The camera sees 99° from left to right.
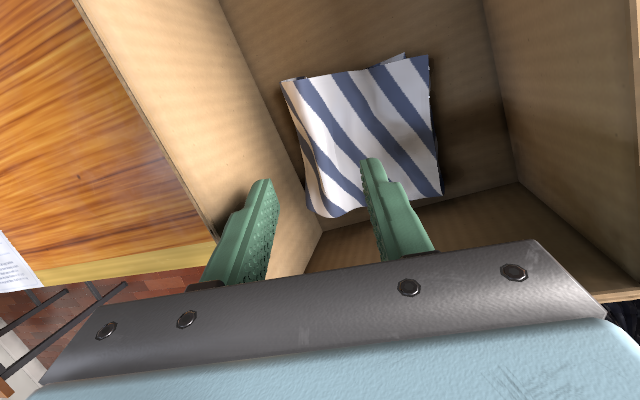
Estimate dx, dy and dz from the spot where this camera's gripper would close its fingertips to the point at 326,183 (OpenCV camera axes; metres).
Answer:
(0.006, -0.004, 0.056)

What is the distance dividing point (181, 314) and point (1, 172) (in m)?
0.477

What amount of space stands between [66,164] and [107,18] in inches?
11.32

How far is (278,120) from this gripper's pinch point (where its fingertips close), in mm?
103

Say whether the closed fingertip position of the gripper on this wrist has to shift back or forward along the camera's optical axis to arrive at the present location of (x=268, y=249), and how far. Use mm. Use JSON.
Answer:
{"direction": "back", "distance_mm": 27}

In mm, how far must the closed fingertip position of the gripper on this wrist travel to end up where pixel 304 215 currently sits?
88

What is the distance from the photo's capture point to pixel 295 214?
22.3 cm

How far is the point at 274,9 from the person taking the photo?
199mm

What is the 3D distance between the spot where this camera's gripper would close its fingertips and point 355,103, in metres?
0.076

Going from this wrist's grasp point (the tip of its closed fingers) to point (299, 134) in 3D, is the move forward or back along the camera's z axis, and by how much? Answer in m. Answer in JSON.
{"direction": "forward", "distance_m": 0.068}

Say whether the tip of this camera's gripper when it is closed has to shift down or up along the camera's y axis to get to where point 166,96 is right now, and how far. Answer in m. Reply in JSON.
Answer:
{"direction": "up", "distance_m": 0.042}

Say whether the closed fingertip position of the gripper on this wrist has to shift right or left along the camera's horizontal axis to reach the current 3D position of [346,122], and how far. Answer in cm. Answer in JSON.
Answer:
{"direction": "right", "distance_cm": 2.0}

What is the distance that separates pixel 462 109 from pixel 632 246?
125 millimetres

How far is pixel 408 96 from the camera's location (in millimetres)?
191

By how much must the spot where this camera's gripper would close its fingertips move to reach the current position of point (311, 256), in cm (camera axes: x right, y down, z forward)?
(-0.6, 5.5, 7.5)

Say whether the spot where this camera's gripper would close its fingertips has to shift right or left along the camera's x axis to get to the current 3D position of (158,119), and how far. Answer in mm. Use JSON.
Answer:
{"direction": "left", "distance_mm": 73}

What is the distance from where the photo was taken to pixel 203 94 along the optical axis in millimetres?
161

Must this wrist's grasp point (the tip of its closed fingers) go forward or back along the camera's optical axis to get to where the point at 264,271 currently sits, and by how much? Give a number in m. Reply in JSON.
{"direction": "back", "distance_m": 0.038}

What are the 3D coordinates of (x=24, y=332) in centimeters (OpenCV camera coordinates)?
(-241.2, 108.1, 224.9)

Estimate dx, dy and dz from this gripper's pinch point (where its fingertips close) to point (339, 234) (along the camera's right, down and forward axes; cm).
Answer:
(1.8, 3.9, 9.1)
